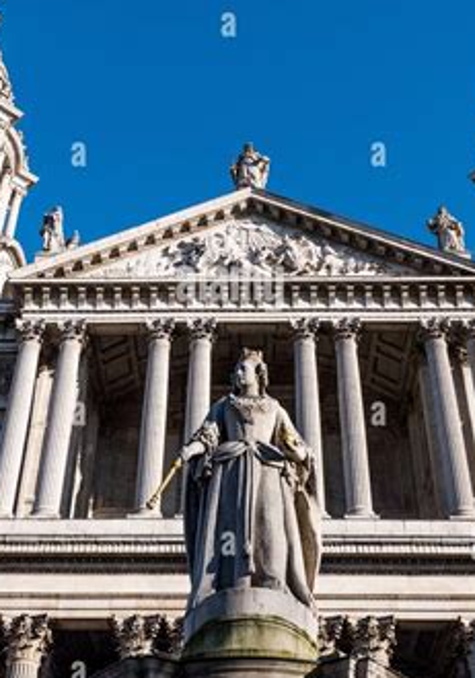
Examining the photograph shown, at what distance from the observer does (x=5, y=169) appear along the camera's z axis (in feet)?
141

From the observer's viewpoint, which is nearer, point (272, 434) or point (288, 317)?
point (272, 434)

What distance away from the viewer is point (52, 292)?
102 ft

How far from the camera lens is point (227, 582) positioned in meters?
9.71

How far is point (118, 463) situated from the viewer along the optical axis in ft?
108

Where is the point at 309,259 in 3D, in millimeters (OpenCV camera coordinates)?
(2243, -2473, 32281)

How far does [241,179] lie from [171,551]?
16154 mm

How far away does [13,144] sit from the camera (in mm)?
43534

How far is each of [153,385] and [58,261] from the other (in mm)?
5240

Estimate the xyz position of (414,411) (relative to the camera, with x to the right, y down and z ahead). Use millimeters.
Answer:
(5579, 2301, 32713)

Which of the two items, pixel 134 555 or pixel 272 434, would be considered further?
pixel 134 555

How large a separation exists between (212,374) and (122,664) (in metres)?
25.2

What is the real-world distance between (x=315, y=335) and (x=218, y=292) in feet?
10.5

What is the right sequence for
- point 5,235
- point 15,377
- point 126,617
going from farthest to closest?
point 5,235
point 15,377
point 126,617

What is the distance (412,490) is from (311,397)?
579cm

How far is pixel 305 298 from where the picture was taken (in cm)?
3109

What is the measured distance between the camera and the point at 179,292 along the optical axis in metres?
31.1

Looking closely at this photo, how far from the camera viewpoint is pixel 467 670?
2252cm

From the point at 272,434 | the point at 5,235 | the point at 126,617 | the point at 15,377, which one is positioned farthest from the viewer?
the point at 5,235

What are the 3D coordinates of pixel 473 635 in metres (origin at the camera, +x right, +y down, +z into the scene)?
(5.17, 6.49, 22.69)

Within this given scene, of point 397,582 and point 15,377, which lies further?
point 15,377

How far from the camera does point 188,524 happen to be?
10.5m

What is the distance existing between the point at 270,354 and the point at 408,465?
5.67 m
